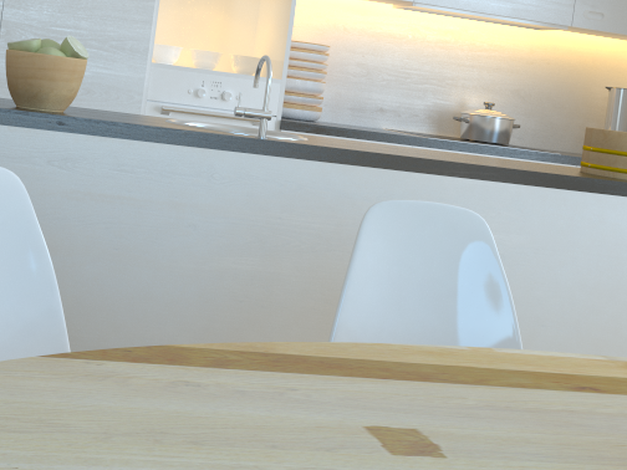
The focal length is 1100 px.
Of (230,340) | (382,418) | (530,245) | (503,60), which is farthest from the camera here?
(503,60)

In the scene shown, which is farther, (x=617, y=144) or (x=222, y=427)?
(x=617, y=144)

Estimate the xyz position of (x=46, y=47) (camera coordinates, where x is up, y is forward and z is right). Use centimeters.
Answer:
(46, 269, -67)

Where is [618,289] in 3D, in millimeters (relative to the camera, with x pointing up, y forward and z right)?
(-143, 3134, 840)

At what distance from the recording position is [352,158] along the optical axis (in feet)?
9.34

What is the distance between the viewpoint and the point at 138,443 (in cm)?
109

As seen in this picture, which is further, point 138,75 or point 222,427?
point 138,75

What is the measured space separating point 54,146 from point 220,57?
8.41 ft

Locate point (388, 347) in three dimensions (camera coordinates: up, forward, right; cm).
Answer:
(-16, 166, 11)

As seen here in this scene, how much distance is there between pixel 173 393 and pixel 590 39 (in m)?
4.81

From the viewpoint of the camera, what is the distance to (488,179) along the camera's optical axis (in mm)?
2968

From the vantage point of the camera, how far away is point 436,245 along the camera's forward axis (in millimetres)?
2182

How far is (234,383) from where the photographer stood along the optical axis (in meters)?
1.34

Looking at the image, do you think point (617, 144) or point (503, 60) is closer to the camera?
point (617, 144)

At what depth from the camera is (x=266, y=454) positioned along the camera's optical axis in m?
1.11

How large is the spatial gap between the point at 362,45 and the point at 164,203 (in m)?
2.78

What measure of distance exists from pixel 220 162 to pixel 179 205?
0.49ft

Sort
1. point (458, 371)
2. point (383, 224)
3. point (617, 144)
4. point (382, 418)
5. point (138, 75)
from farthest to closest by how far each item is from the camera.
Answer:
point (138, 75) > point (617, 144) > point (383, 224) > point (458, 371) > point (382, 418)

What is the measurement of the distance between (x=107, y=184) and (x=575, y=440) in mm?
1611

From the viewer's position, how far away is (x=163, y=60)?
15.5 ft

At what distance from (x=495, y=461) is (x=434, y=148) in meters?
3.73

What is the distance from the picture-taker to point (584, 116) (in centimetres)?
571

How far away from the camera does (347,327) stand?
2.08m
